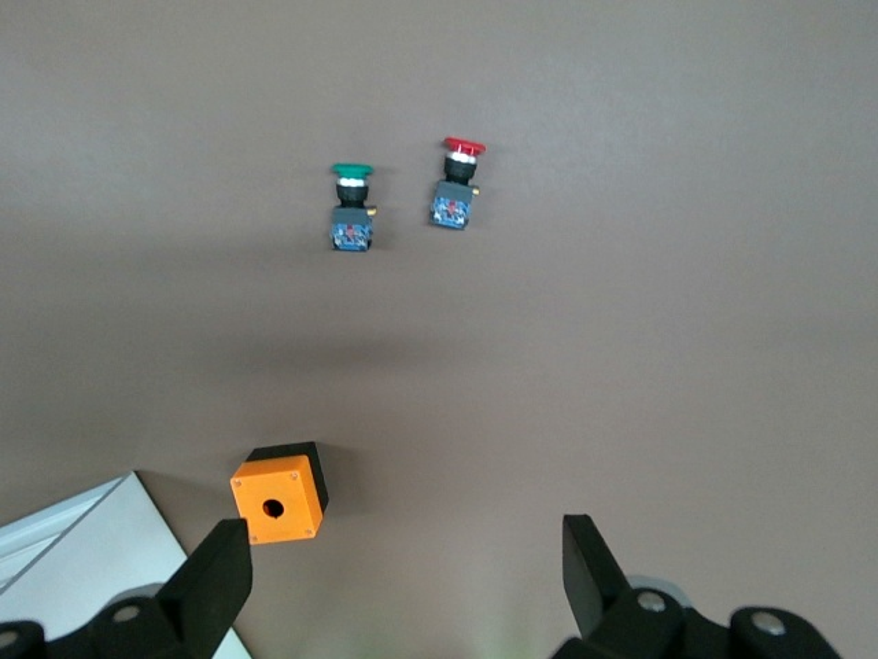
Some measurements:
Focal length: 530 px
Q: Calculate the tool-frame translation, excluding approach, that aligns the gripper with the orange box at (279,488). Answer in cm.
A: It's 14.9 centimeters to the left and 13.8 centimeters down.
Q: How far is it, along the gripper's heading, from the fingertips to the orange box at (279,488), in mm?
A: 353 millimeters in the pointing direction.
